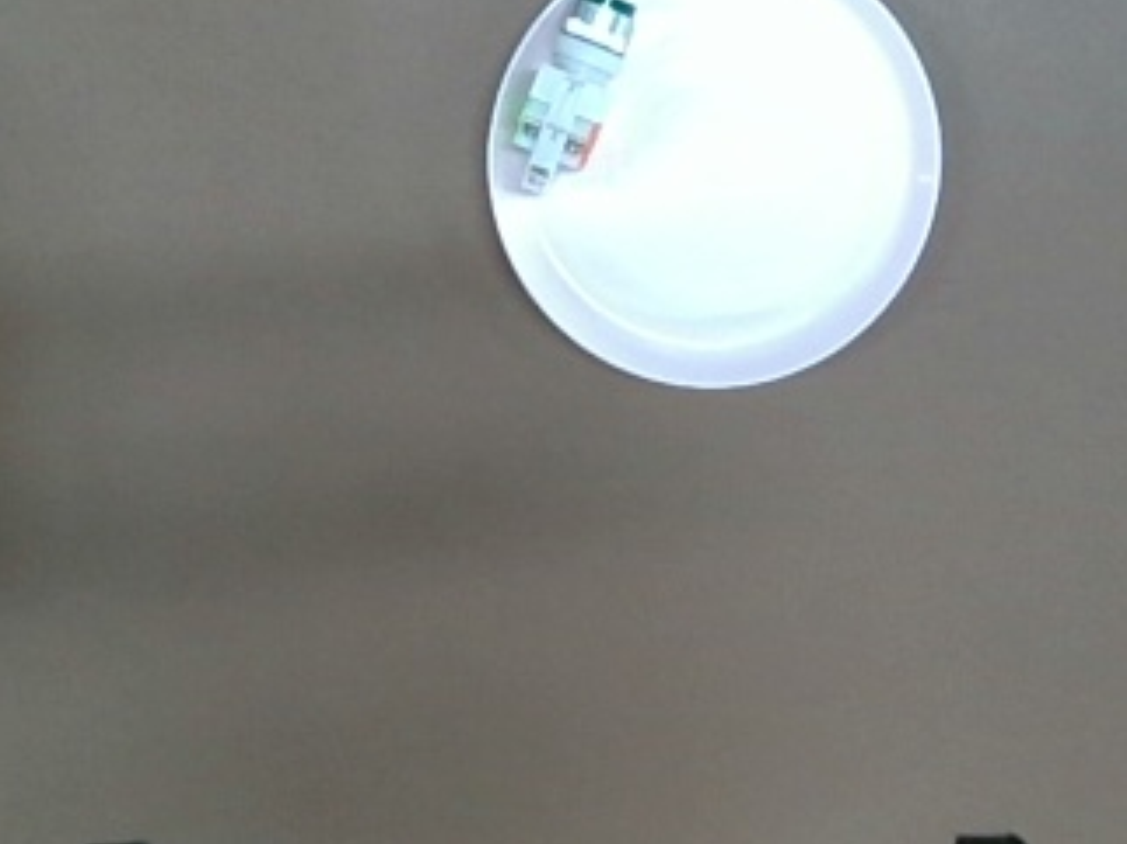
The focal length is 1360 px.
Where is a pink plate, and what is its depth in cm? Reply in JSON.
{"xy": [761, 190], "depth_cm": 56.8}
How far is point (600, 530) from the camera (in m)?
0.598
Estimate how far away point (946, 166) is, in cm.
56.7
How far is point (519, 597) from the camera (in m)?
0.604
